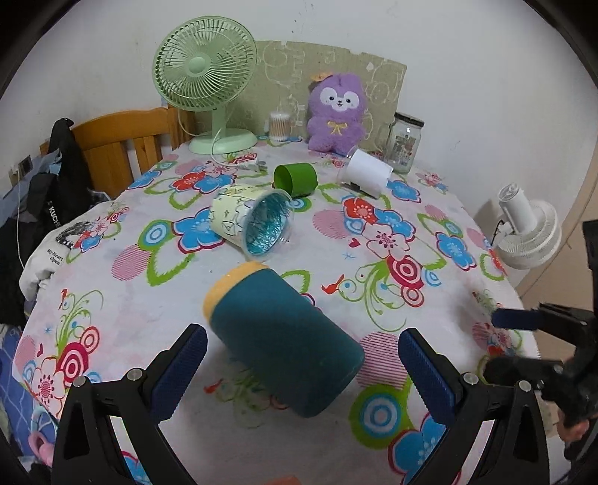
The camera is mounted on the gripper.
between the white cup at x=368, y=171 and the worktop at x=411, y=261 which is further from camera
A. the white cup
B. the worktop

A

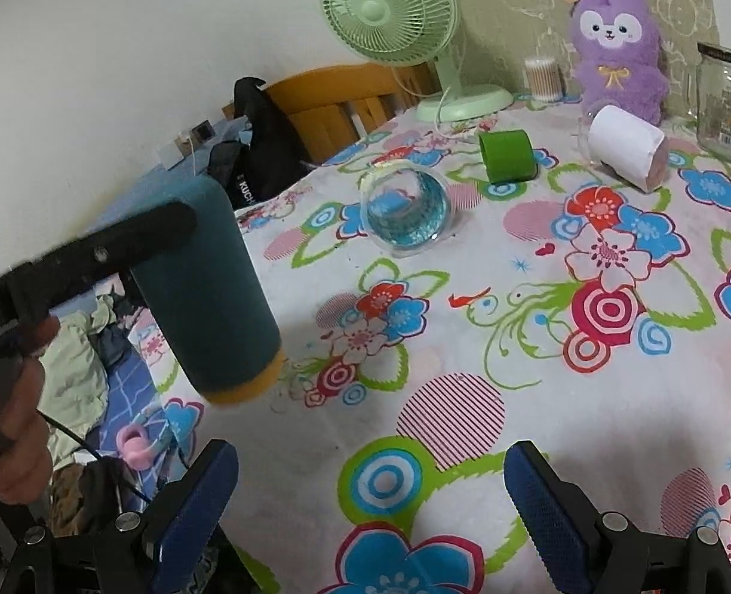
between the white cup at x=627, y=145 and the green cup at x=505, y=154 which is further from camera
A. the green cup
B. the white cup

A

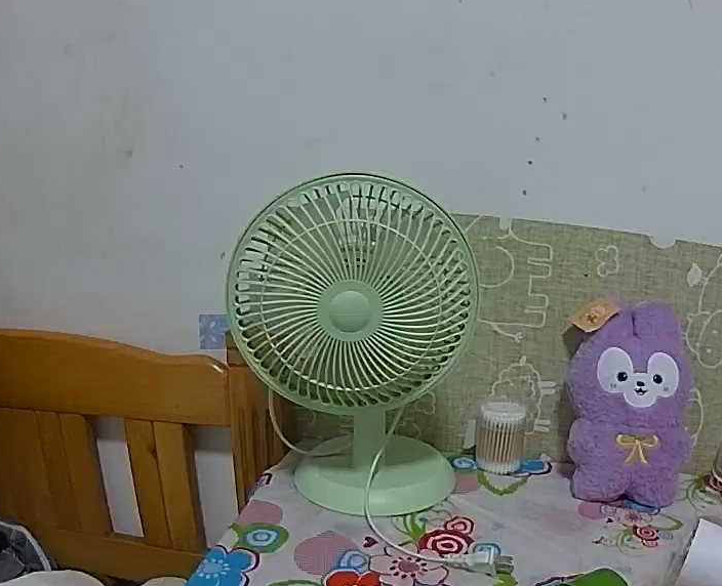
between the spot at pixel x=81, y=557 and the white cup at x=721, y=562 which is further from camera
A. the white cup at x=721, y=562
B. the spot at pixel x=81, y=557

B

